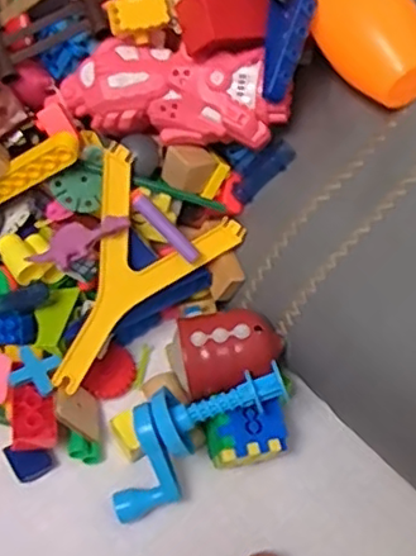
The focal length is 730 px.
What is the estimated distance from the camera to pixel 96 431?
1.801 feet

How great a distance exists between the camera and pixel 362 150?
1.774ft

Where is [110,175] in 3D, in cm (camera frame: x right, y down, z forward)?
(-7.4, -7.6, 54.8)

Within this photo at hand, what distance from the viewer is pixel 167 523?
52.7 cm

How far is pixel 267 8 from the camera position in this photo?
0.534 m

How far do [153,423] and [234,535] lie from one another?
10.7 cm

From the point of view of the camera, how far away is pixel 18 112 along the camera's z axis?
22.34 inches

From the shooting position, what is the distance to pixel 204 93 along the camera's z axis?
54.1 cm

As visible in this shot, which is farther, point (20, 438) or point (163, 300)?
point (163, 300)

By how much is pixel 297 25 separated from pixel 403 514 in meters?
0.360

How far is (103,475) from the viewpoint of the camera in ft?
1.790

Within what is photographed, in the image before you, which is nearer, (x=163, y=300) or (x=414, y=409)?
(x=414, y=409)

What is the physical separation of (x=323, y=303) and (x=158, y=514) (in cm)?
19.8

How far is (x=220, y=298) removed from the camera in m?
0.589

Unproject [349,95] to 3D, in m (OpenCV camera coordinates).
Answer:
(0.105, -0.135, 0.562)

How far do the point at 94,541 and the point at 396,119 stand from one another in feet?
1.234

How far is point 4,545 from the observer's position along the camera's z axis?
1.696 ft

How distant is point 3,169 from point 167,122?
130 mm

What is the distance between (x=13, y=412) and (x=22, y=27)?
0.301 metres

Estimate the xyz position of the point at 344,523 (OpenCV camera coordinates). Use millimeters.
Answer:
(102, 184, 538)
